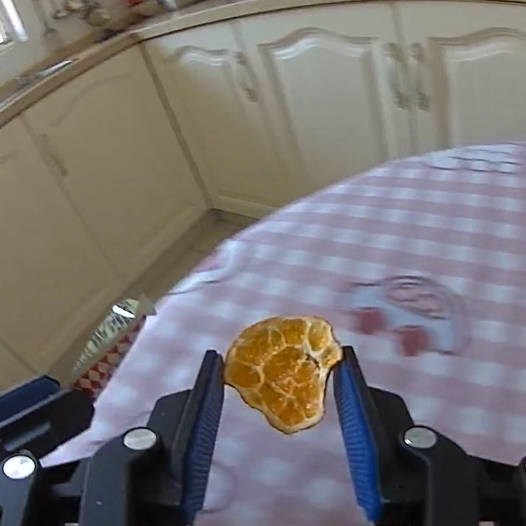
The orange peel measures 3.3 cm across.
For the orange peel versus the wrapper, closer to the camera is the orange peel.
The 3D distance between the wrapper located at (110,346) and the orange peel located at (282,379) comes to 7.1 cm.
